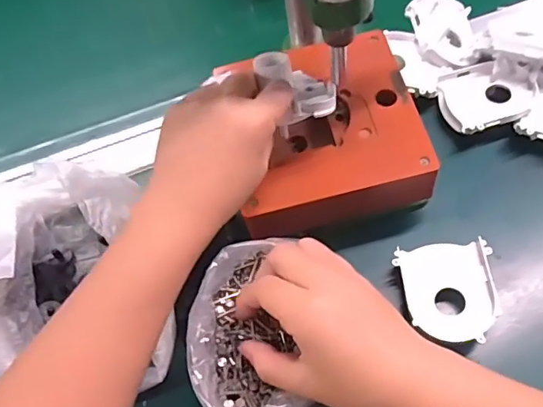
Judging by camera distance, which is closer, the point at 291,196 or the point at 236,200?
the point at 236,200

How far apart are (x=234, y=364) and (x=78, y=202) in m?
0.23

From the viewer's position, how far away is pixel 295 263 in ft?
0.94

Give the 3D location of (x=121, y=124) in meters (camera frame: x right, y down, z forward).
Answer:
(-0.152, -0.080, 0.550)

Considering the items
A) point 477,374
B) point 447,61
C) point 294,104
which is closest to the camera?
point 477,374

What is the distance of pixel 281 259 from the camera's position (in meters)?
0.29

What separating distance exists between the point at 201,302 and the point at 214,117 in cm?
11.2

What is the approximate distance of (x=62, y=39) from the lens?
1.76m

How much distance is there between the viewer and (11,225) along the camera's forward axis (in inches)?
17.25

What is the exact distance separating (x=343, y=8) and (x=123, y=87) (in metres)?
1.64

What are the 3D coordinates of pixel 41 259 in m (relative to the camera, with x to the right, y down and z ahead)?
(-0.194, 0.049, 0.455)

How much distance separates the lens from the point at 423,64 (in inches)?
19.13

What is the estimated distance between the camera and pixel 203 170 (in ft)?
1.04

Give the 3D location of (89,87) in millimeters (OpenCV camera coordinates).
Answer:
(-611, -388, 1844)

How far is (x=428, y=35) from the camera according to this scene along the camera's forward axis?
1.579 feet

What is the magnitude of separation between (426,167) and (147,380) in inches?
10.16

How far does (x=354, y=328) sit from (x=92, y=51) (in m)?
1.74

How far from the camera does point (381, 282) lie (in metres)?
0.43

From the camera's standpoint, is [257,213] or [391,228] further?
[391,228]

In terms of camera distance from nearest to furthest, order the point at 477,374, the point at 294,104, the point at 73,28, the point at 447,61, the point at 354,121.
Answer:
the point at 477,374 < the point at 294,104 < the point at 354,121 < the point at 447,61 < the point at 73,28

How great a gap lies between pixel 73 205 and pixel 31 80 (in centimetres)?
159.4

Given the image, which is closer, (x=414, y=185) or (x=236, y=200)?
(x=236, y=200)

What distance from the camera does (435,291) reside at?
37.4cm
